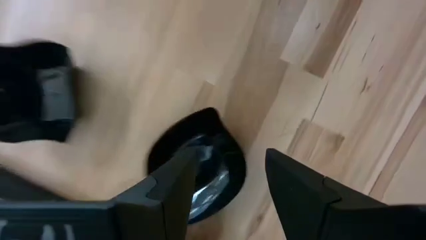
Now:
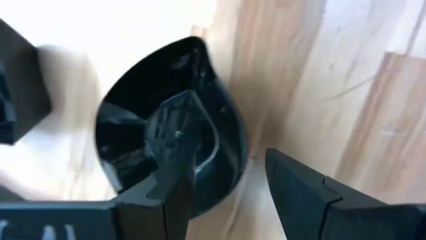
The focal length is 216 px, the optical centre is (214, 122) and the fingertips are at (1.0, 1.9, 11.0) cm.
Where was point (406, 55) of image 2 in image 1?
[310, 121]
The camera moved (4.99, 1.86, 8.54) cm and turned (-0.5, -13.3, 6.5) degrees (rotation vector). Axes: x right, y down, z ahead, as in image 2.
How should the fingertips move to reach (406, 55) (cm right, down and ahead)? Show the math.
Same point in image 1: (310, 121)
Lens distortion: small
Corrected for the turn = (310, 121) rotated by (0.5, 13.3, -6.5) degrees = (377, 103)
Disparity in y = 103 - 55 = 48 px
Pixels from centre = 103 - 122 = -19 px
Depth = (focal length · move down - pixels from centre · move ahead) / disparity = (216 · 1.86 - (-19) · 8.54) / 48 = (401.76 - (-162.26)) / 48 = 564.02 / 48 = 11.8 cm
Right of the camera = (x - centre x) · depth / focal length = (406 - 214) · 11.8 / 216 = 10.5 cm
Down from the camera = (y - centre y) · depth / focal length = (55 - 122) · 11.8 / 216 = -3.7 cm
From the fingertips = (right, down, depth) - fingertips = (10.5, -3.7, 11.8) - (1.0, 1.9, 11.0) = (9.5, -5.6, 0.8) cm
If I closed now, would that point be between the fingertips? no
